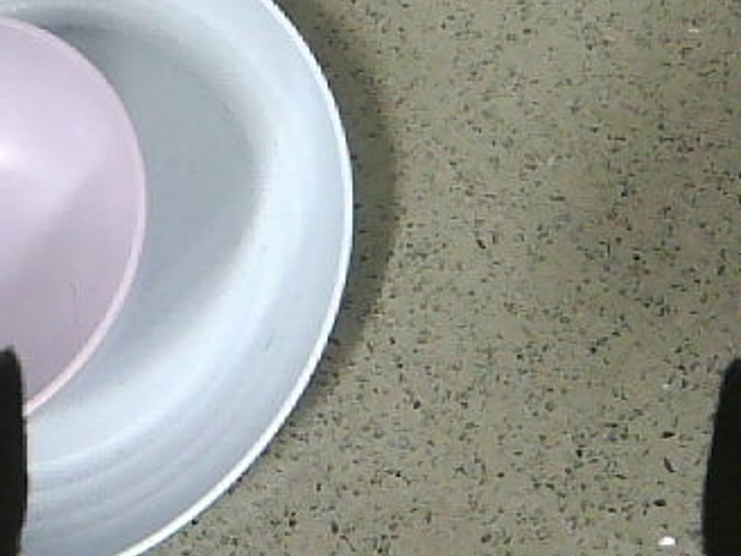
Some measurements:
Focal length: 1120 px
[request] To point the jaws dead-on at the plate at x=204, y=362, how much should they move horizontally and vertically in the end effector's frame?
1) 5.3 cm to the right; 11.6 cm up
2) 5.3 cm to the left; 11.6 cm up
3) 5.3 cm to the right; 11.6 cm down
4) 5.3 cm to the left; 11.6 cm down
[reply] 4) 5.3 cm to the left; 11.6 cm down
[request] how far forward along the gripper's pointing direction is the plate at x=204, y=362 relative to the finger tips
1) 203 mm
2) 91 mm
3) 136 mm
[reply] 1) 203 mm
